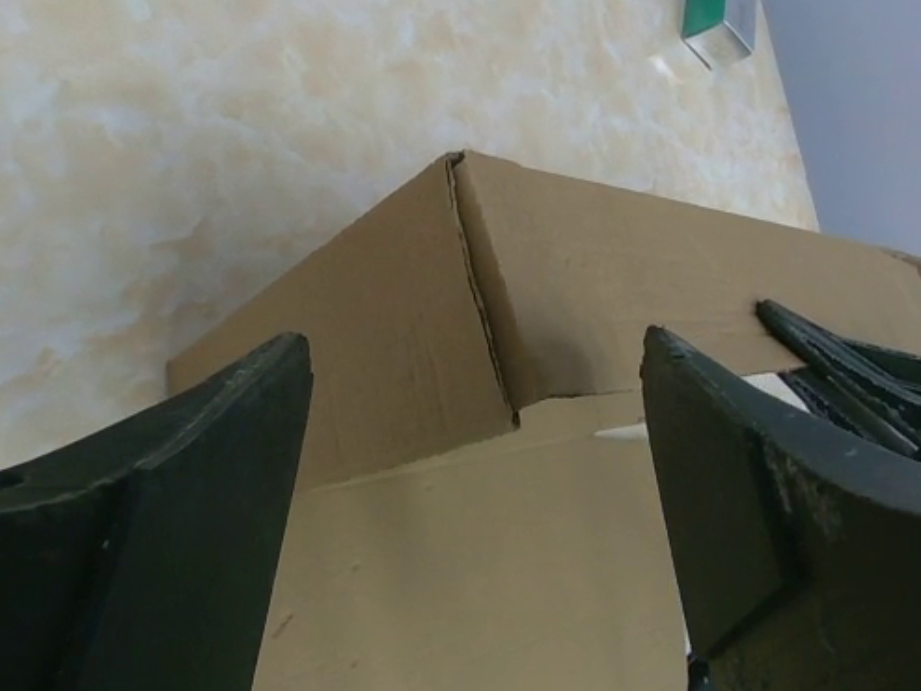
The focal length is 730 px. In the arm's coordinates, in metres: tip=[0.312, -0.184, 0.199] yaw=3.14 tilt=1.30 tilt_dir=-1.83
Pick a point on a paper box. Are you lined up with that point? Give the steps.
Paper box: pixel (498, 569)
Spot straight below the gripper: (430, 357)
Offset right in the image ~ 0.182 m
Offset up in the image ~ -0.064 m
Image right, in the arm's axes = (cos(yaw), sin(yaw)) = (cos(3.14), sin(3.14)) = (-1.000, 0.002)
Image up, in the arm's axes = (-sin(yaw), cos(yaw)) = (-0.002, -1.000)
Move = offset right * image right + offset up * image up = 0.182 * (-1.000, 0.002) + (-0.064) * (-0.002, -1.000) = (-0.182, 0.064) m
Goal = tip + move = (0.312, -0.184) + (-0.182, 0.064) = (0.130, -0.120) m
Length of the move = sqrt((-0.182)**2 + 0.064**2) = 0.193 m
Lined up (within 0.02 m)? 0.193 >= 0.02, so no
